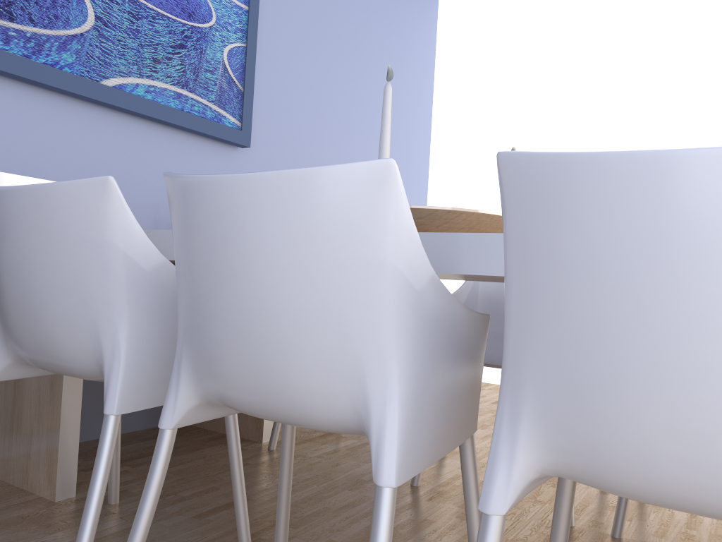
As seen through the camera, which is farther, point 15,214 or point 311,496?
point 311,496

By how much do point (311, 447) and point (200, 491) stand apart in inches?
23.8

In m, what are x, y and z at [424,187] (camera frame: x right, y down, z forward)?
(0.44, -0.59, 4.40)

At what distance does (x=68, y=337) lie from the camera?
118cm

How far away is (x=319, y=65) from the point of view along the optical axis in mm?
3310

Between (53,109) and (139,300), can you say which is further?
(53,109)

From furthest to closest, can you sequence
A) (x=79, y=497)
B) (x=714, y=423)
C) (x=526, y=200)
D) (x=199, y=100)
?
(x=199, y=100), (x=79, y=497), (x=526, y=200), (x=714, y=423)

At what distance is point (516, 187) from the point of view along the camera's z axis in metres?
0.71

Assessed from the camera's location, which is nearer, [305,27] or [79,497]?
[79,497]

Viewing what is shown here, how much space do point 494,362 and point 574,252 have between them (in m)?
1.36

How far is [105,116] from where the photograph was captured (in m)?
2.25

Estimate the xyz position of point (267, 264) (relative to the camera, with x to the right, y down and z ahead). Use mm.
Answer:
(-128, -9, 859)

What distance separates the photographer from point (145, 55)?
7.55ft

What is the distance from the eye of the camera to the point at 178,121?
95.9 inches

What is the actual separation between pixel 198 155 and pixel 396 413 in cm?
205

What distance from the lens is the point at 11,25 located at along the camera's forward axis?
6.19ft

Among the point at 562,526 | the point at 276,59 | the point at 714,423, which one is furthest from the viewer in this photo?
the point at 276,59

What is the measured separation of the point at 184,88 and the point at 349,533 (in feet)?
5.81

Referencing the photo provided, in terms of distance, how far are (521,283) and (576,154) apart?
158 millimetres

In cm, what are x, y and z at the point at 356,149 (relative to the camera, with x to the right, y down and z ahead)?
(-3, -71, 365)

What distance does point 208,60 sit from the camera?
256cm

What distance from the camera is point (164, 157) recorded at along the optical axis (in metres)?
2.48

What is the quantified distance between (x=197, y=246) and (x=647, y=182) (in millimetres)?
627
